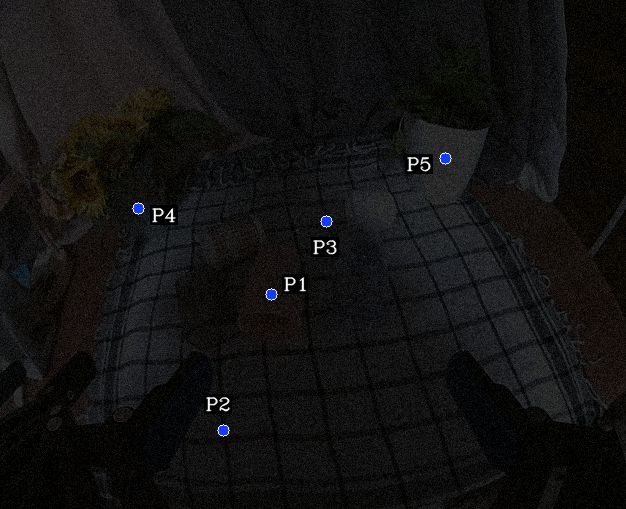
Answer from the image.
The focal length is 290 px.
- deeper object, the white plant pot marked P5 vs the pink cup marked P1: the white plant pot
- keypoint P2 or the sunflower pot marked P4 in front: keypoint P2
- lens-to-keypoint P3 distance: 46.0cm
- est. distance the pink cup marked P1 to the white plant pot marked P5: 31.8cm
